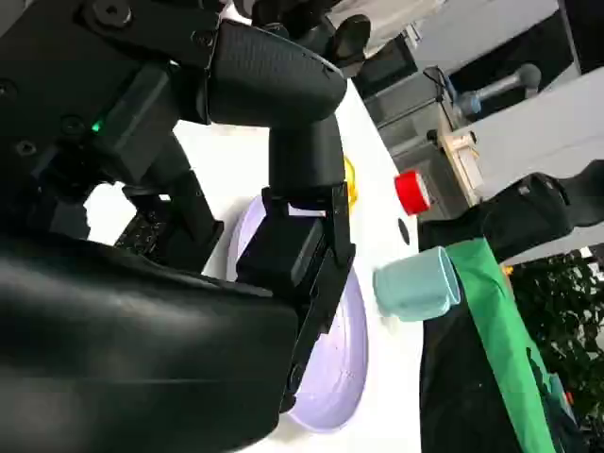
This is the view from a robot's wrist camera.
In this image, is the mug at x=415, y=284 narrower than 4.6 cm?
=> No
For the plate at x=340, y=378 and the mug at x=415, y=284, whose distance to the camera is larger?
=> The farther one is the mug.
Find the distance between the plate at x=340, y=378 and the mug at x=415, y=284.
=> Best guess: 7.2 in.
